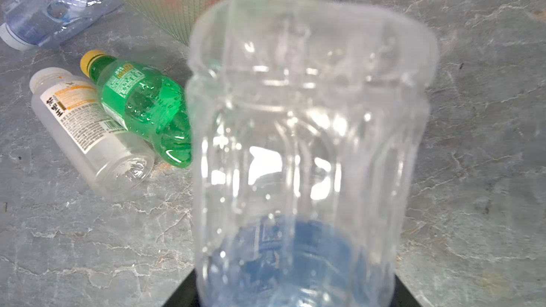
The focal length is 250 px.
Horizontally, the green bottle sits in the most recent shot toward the left.
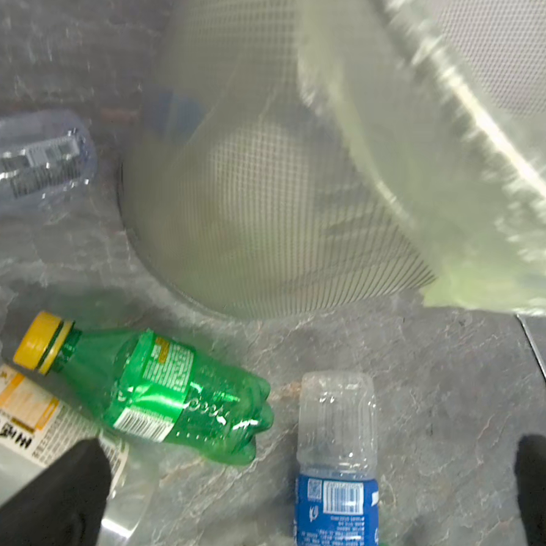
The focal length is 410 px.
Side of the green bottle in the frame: left.
